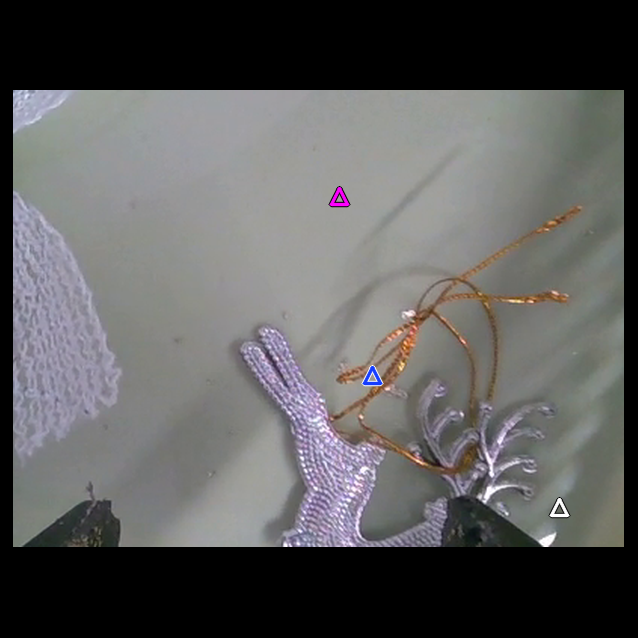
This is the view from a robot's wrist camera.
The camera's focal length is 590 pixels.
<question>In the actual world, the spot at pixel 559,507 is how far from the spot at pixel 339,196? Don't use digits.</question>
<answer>Ninety-two millimetres</answer>
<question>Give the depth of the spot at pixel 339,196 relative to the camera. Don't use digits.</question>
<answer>One hundred thirty-eight millimetres</answer>
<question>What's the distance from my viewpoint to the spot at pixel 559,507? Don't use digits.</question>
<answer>One hundred forty-eight millimetres</answer>
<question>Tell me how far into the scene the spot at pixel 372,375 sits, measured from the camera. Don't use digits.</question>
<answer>One hundred forty-one millimetres</answer>
